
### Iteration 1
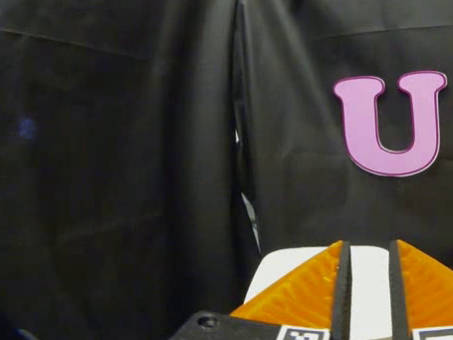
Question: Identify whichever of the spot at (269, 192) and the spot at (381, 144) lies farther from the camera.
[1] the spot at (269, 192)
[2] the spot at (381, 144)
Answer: 1

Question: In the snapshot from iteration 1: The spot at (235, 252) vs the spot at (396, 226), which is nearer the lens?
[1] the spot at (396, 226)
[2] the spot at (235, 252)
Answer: 1


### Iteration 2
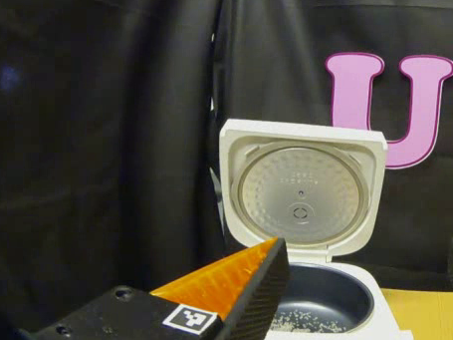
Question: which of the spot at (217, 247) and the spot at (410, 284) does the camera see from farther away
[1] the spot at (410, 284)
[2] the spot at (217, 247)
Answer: 2


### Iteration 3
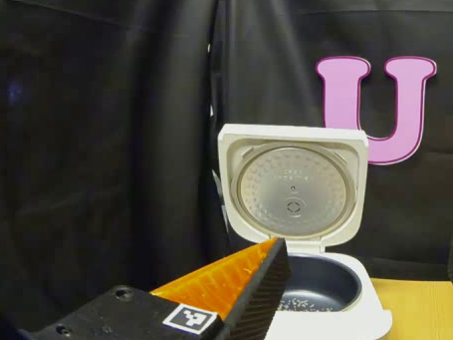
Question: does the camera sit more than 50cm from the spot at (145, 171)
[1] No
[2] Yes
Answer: 2

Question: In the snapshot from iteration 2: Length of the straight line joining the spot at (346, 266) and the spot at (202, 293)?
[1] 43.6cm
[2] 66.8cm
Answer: 1


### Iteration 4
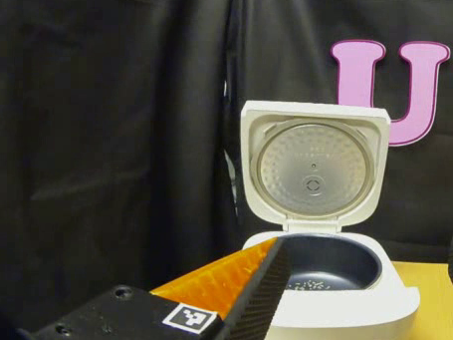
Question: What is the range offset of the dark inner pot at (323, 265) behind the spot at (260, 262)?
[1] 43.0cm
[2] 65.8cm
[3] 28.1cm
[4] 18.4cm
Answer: 1

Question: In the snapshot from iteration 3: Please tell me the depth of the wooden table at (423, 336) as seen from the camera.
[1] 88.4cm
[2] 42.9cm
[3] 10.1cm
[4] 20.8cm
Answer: 2

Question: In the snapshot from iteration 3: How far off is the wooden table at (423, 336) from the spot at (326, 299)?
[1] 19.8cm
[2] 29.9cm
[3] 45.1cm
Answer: 1

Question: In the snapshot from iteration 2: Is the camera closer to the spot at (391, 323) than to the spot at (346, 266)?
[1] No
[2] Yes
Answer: 2

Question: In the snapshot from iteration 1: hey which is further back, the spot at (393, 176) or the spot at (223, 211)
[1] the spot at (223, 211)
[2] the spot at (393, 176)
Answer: 1

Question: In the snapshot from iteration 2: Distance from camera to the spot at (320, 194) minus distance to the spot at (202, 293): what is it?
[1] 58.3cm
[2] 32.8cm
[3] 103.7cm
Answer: 2

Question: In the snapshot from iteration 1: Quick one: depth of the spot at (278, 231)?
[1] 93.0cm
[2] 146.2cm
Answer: 1

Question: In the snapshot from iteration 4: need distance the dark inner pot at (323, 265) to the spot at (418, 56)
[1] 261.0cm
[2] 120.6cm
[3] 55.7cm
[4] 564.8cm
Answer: 3

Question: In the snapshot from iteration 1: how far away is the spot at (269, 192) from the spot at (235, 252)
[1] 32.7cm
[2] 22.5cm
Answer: 2

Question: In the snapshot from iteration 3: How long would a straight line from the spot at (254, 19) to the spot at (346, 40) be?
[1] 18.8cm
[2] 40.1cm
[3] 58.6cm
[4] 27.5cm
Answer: 4

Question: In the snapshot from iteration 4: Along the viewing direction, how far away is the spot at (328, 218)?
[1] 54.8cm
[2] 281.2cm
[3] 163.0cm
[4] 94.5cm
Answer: 1

